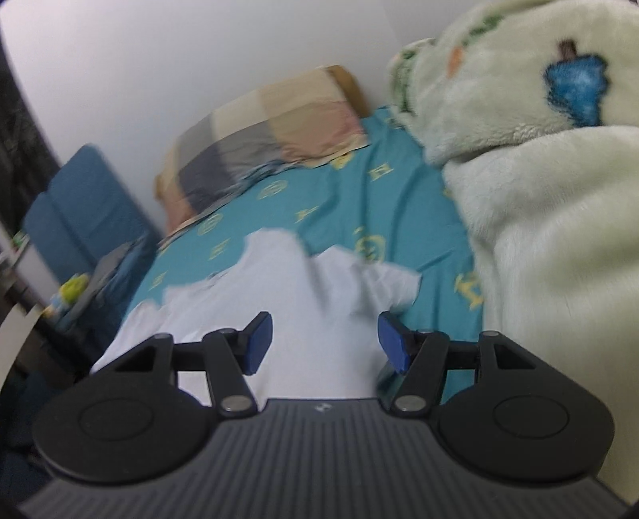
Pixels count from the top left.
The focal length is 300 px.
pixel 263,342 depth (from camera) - 11 centimeters.
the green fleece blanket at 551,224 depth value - 10 centimeters.
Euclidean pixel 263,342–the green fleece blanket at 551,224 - 14 centimeters.
